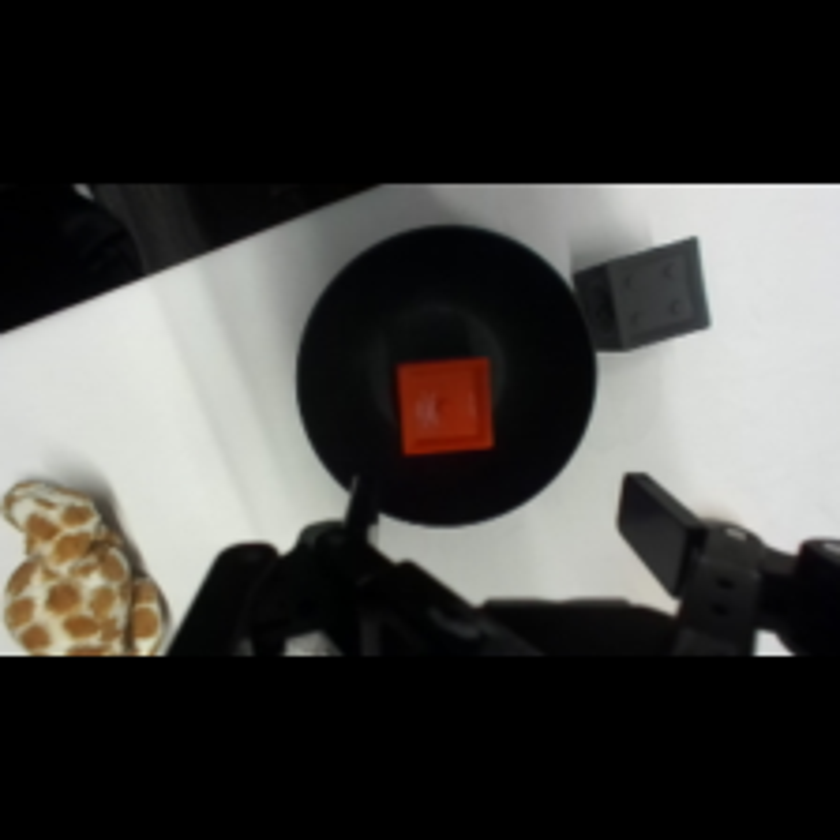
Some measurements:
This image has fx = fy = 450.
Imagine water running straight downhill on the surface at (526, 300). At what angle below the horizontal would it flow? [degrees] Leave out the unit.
67

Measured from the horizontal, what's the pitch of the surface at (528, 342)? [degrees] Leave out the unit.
57

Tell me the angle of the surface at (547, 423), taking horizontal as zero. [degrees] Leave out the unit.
64

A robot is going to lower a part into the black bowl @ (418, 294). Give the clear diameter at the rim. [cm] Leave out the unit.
16.8

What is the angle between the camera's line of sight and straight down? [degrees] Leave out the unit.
9

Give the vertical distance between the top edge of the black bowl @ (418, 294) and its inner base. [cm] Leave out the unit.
6.3

